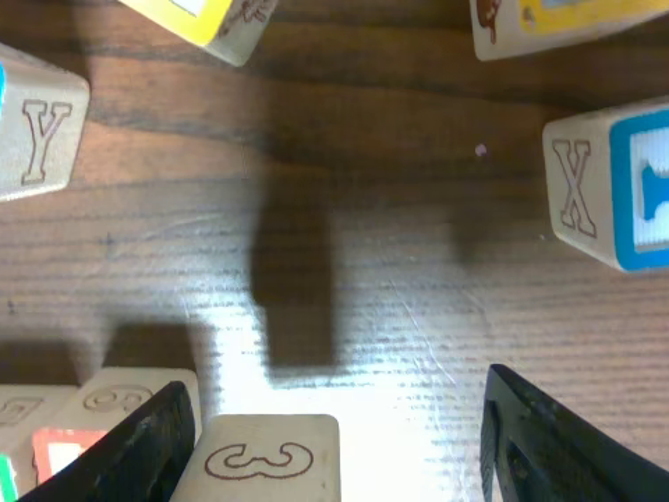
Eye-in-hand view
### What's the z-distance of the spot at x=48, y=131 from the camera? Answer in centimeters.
roughly 10.3 cm

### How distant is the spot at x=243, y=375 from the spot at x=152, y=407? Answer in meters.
roughly 0.052 m

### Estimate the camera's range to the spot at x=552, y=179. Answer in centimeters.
roughly 11.1 cm

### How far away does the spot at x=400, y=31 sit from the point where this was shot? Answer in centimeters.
roughly 10.8 cm

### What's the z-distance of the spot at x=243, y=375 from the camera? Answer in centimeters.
roughly 13.2 cm

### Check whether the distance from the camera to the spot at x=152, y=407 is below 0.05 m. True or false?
false

